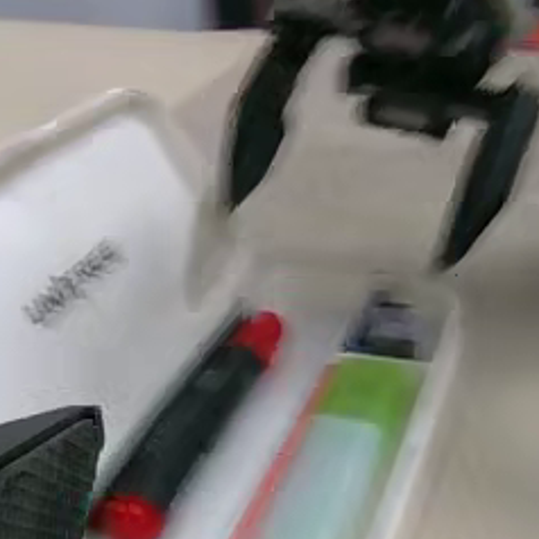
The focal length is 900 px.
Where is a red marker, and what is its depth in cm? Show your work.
Location: (182, 433)
Opposite edges: (163, 408), (216, 443)
Span in the image = √((216 - 163)² + (443 - 408)²) = 64 px
Real span ≈ 2.0 cm
Distance = focal length · real span / span in the image = 900 · 2.0 / 64 = 28.1 cm
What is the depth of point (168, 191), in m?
0.315
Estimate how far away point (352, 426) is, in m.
0.274
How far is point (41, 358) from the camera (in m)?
0.258
